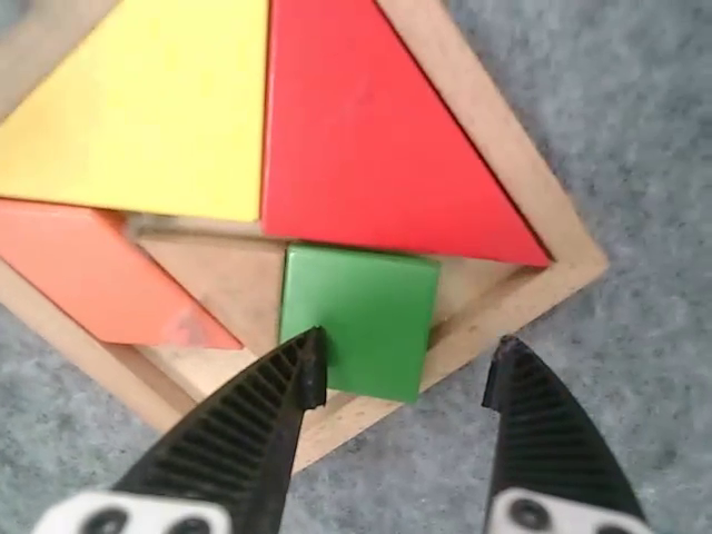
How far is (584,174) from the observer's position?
0.128 m

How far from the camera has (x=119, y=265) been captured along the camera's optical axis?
0.406ft

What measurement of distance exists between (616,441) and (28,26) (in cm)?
19.2

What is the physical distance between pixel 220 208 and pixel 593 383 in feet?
0.389

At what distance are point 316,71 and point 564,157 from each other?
0.213ft

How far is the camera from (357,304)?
125 mm

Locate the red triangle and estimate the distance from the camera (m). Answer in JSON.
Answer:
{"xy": [367, 145], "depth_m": 0.111}

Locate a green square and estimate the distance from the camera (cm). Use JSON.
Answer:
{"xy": [361, 316], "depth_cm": 12.6}

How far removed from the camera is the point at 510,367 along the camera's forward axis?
4.33 inches

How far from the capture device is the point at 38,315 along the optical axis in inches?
5.12

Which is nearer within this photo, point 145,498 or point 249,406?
point 145,498

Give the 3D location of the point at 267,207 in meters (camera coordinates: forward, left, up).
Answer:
(0.116, 0.019, 0.012)

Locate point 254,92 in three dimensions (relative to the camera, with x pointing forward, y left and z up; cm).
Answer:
(10.7, 2.0, 3.6)

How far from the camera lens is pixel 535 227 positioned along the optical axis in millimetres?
122

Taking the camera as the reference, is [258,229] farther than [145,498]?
Yes

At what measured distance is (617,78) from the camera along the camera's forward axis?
11.9 centimetres

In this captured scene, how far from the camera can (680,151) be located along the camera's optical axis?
0.413 feet

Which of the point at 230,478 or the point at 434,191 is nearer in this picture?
the point at 230,478

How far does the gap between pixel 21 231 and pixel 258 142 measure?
61 mm
